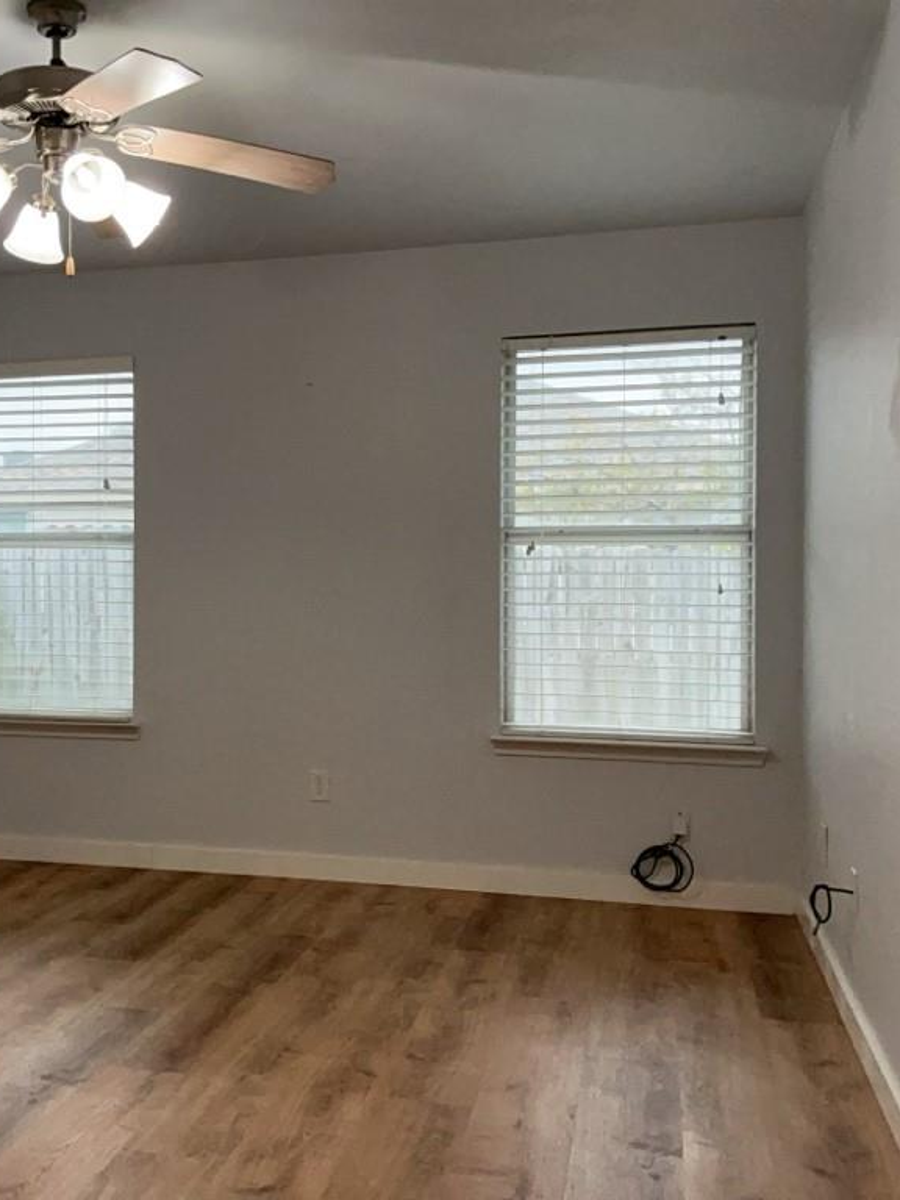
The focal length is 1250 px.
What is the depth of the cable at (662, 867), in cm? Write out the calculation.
Opposite edges: (630, 868), (695, 868)
Physical size ≈ 23.2 cm
Size in the image = 695 - 630 = 65 px
Distance from the camera = focal length * physical size / size in the image = 1250 * 23.2 / 65 = 446.2 cm
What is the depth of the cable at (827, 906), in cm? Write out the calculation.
Opposite edges: (851, 888), (813, 931)
Physical size ≈ 14.5 cm
Size in the image = sqrt((851 - 813)^2 + (931 - 888)^2) = 57 px
Distance from the camera = focal length * physical size / size in the image = 1250 * 14.5 / 57 = 318.0 cm
